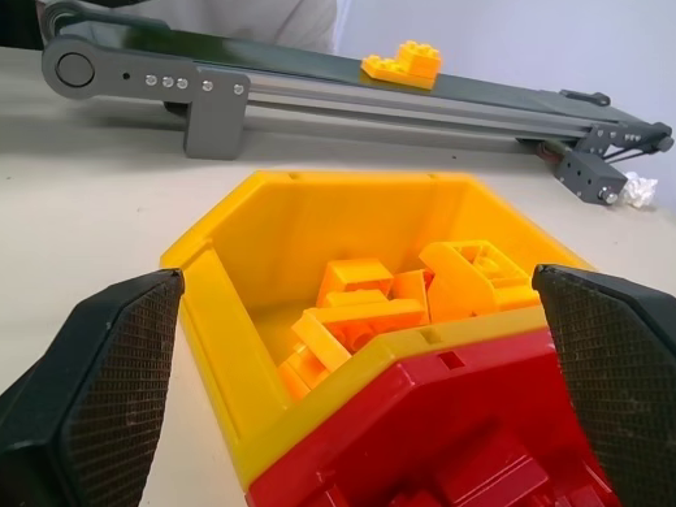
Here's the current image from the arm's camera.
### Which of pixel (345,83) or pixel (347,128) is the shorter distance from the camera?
pixel (345,83)

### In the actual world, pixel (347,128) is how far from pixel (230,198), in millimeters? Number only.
347

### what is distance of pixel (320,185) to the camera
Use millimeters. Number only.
244

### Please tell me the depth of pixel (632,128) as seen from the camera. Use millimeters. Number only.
654

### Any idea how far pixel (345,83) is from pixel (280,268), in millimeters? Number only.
237

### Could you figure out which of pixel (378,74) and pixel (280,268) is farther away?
pixel (378,74)

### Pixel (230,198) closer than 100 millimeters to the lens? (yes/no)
No.

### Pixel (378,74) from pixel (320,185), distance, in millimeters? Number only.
277

